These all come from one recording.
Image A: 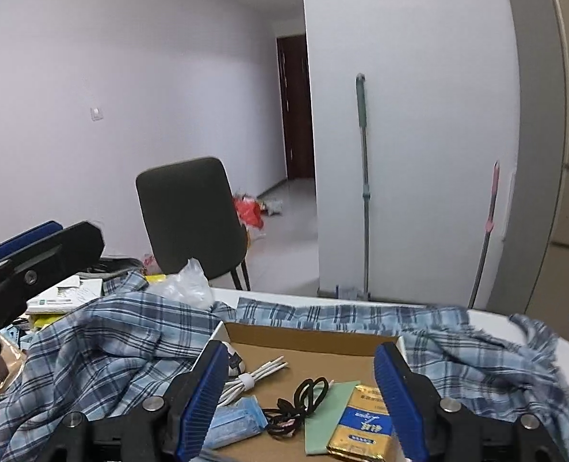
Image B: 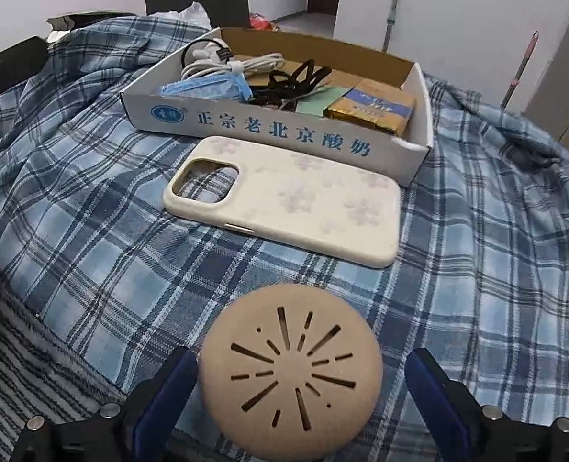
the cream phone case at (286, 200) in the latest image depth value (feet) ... 0.6
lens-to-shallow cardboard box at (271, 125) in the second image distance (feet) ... 0.6
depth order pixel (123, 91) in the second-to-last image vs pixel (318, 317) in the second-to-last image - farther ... pixel (123, 91) in the second-to-last image
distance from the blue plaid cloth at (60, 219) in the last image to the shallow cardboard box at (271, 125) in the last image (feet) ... 0.6
